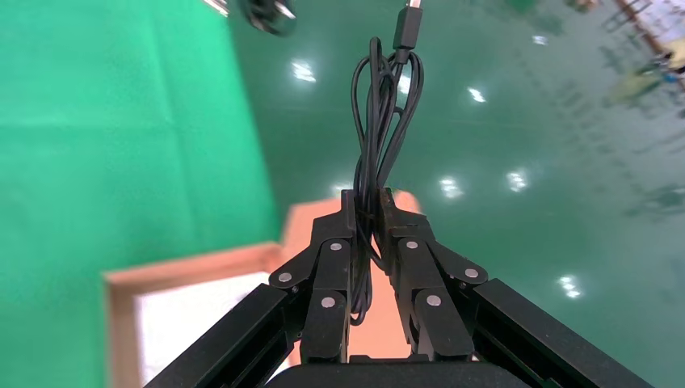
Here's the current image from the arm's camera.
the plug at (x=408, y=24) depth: 14 cm
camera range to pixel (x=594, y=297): 64 cm
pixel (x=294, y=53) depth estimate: 67 cm
